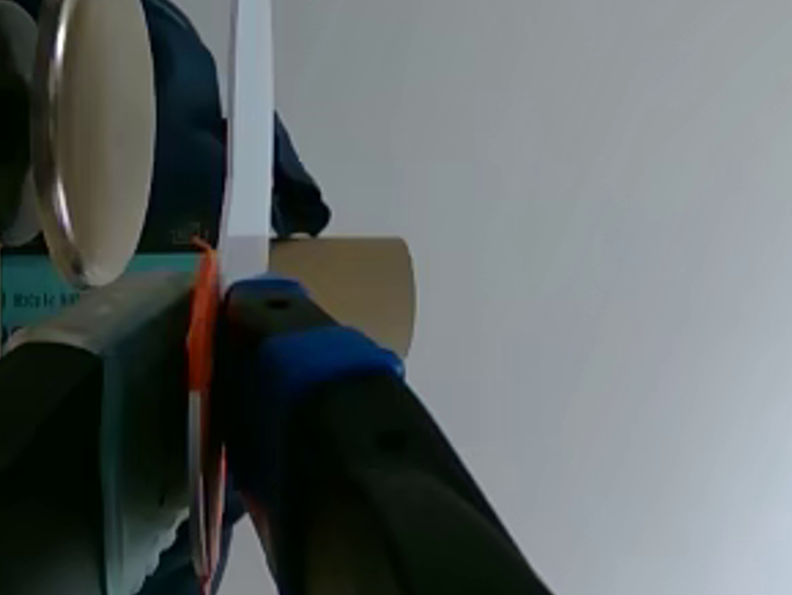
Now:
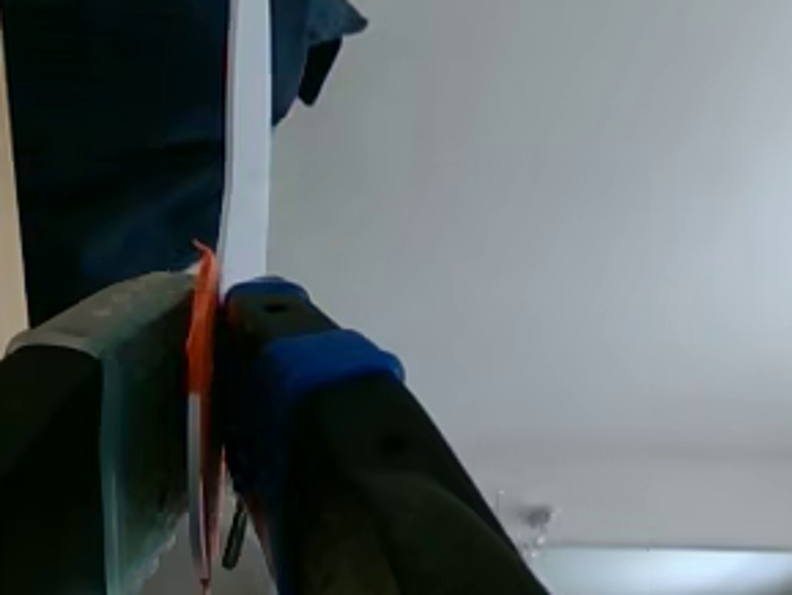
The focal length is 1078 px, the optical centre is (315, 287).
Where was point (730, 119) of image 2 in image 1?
[691, 483]
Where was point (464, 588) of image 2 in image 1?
on the gripper
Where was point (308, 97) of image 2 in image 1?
hidden
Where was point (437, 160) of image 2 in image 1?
hidden
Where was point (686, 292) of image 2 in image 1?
out of view
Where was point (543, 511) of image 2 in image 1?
out of view
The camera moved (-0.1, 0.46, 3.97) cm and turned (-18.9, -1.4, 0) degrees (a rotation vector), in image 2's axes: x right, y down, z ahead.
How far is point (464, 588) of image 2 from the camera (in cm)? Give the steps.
Match in image 1: it moves with the camera, so can't triangulate
Depth ≈ 7.2 cm
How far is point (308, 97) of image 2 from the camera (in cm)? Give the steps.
Match in image 1: hidden, so can't triangulate
Depth ≈ 72.0 cm
